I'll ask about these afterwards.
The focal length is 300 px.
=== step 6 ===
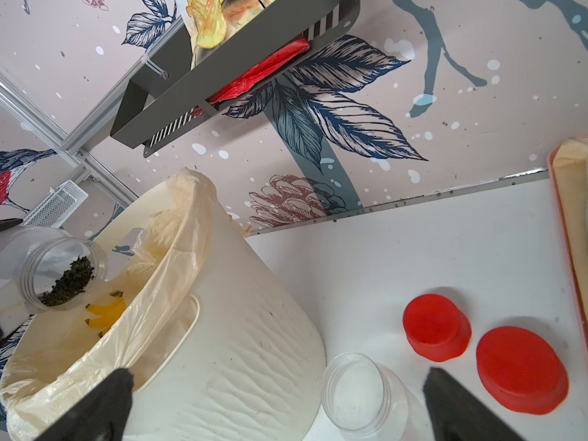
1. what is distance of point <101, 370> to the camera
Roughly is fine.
21 centimetres
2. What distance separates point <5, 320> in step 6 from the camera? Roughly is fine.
18 centimetres
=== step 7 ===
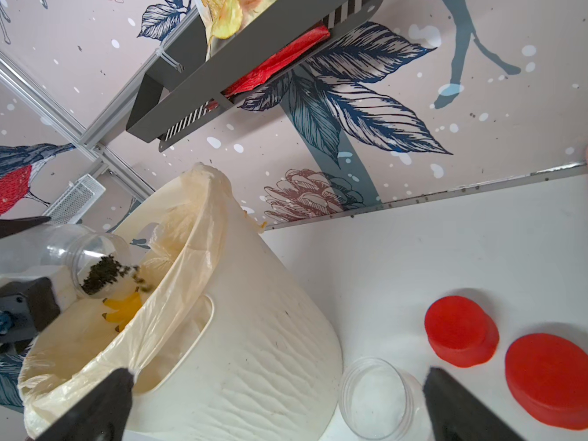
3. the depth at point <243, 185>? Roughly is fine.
73 centimetres
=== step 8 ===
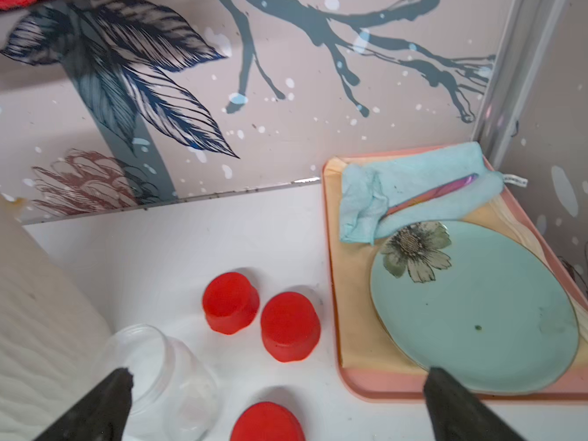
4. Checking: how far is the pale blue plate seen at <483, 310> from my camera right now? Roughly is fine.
34 centimetres
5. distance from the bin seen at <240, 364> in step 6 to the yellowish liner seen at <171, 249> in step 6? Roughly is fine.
13 centimetres
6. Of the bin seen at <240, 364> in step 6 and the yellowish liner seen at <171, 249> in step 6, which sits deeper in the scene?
The bin
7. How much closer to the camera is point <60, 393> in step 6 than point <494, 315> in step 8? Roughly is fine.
13 centimetres
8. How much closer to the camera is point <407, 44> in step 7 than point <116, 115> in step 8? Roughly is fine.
8 centimetres
